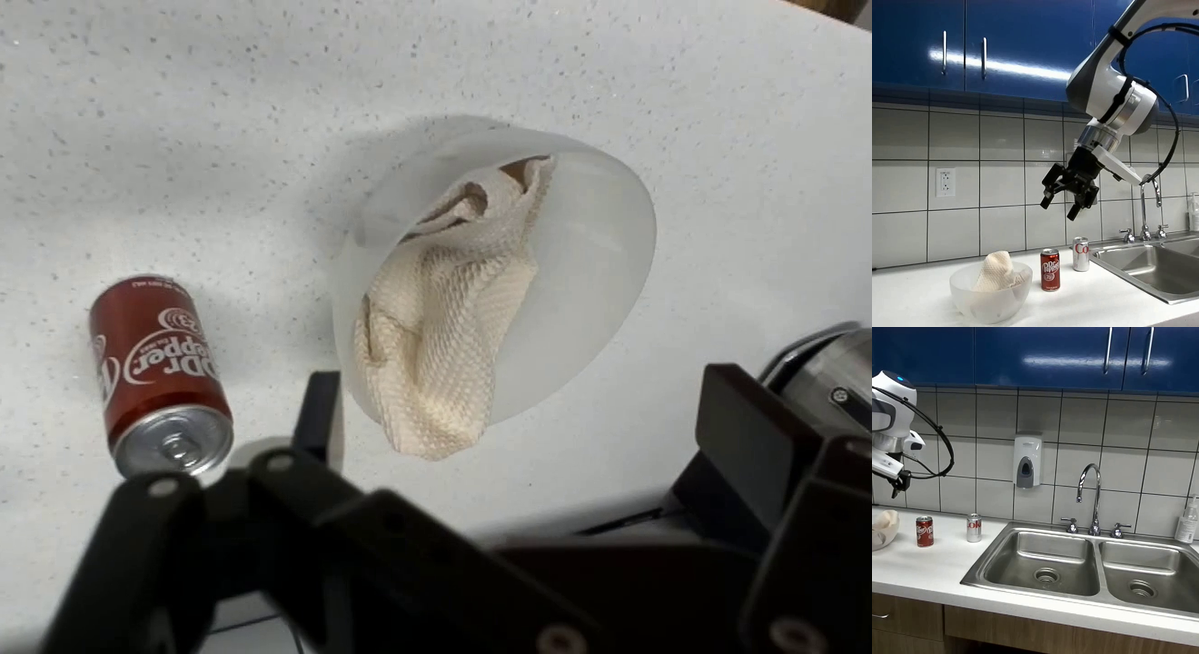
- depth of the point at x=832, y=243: 26.8 inches
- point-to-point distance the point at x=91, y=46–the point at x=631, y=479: 29.4 inches
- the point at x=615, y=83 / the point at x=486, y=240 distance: 7.2 inches
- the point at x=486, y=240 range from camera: 12.3 inches
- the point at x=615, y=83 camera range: 16.7 inches
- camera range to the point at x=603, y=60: 16.1 inches
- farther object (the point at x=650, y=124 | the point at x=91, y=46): The point at x=650, y=124
